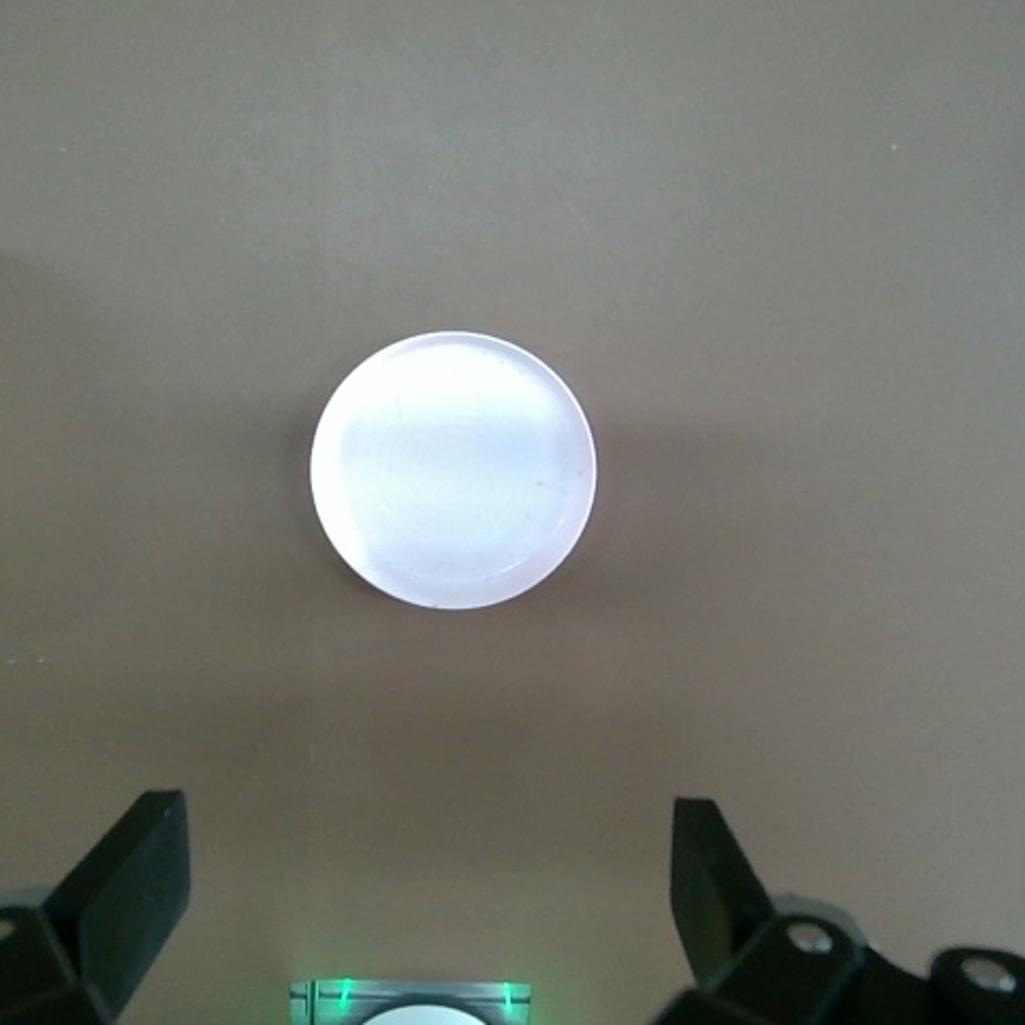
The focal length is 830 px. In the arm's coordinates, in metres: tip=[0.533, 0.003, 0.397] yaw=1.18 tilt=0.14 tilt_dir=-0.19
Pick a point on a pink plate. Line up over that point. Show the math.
Pink plate: pixel (453, 470)
Where the gripper would land: (453, 458)
Offset right in the image ≈ 0.000 m
Offset up in the image ≈ -0.008 m
Image right, in the arm's axes = (cos(yaw), sin(yaw)) = (cos(1.18), sin(1.18)) = (0.381, 0.925)
Image up, in the arm's axes = (-sin(yaw), cos(yaw)) = (-0.925, 0.381)
Move = offset right × image right + offset up × image up = 0.000 × (0.381, 0.925) + (-0.008) × (-0.925, 0.381) = (0.007, -0.003) m
Target = tip + move = (0.533, 0.003) + (0.007, -0.003) = (0.540, 0.000) m
Length of the move = √(0.007² + (-0.003)²) = 0.008 m
Lined up before the move (within 0.02 m)? 0.008 < 0.02, so yes
